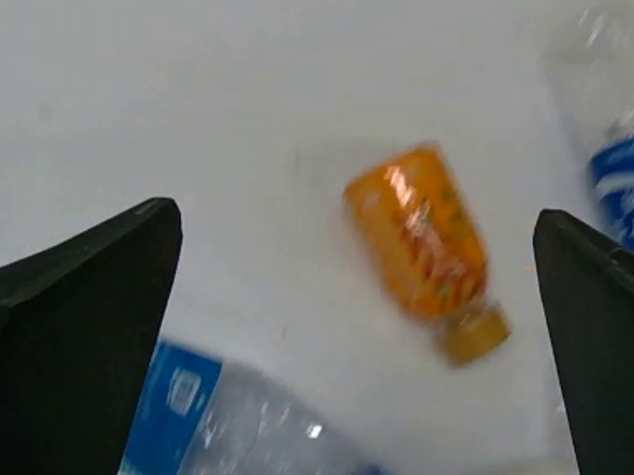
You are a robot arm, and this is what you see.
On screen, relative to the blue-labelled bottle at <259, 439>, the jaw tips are higher.
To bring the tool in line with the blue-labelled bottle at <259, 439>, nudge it left.
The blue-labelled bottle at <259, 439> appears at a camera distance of 0.341 m.
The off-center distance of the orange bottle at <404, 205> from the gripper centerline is 0.018 m to the right.
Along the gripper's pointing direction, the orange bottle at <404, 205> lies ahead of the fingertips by 0.116 m.
